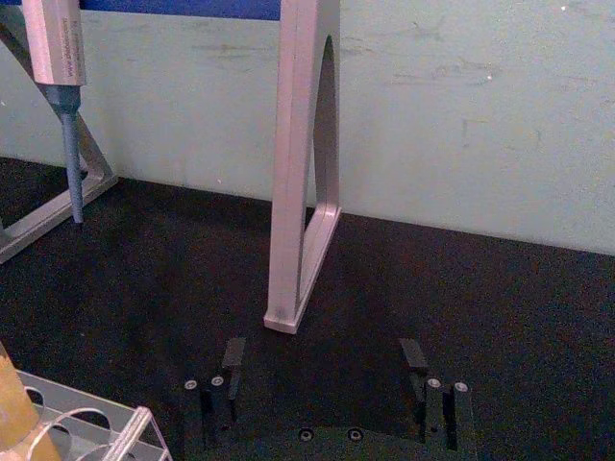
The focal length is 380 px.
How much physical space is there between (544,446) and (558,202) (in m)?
0.225

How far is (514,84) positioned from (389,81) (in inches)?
4.01

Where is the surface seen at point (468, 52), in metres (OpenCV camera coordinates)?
(0.133, -0.146, 0.307)

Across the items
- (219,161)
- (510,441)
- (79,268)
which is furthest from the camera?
(219,161)

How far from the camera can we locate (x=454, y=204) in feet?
1.249

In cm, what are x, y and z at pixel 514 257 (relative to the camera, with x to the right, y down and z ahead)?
(19.7, 2.6, 35.4)

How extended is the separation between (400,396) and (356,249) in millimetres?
148

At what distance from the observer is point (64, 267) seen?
34.3 centimetres

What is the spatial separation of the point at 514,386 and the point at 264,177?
30.8 centimetres

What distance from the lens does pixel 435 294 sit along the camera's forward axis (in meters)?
0.316

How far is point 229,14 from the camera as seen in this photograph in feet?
0.721

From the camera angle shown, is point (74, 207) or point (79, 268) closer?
point (74, 207)

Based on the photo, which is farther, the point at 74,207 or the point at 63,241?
the point at 63,241

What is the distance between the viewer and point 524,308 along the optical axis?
0.304 metres

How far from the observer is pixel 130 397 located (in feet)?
0.802

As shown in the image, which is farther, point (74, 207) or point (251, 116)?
point (251, 116)

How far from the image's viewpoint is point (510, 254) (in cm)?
35.8

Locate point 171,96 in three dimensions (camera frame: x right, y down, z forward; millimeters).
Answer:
(-143, -144, 403)

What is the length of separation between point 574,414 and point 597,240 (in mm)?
201

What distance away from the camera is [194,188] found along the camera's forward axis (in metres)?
0.458

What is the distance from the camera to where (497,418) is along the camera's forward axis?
0.232 metres

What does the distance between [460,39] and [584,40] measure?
88mm

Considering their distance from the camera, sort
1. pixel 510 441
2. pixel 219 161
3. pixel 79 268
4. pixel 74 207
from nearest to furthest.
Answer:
pixel 510 441 < pixel 74 207 < pixel 79 268 < pixel 219 161
